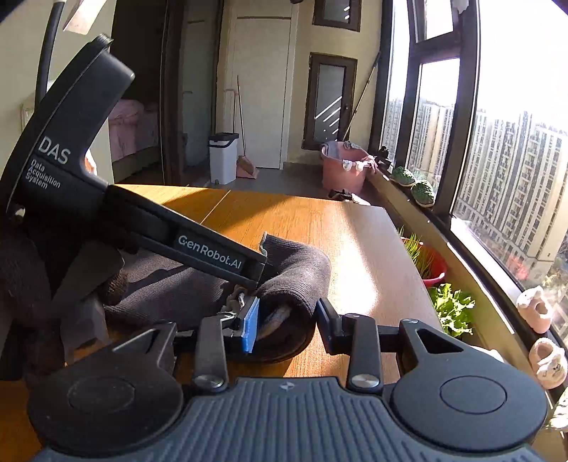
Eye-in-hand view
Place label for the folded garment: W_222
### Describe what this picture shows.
A black gripper holds a bunched-up dark grey piece of fabric over a wooden table, in a room with large windows looking out on tall buildings.

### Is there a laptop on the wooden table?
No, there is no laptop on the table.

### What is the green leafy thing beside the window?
A plant

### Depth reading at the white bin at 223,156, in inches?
74.7 inches

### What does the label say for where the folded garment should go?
The label for the folded garment says W_222.

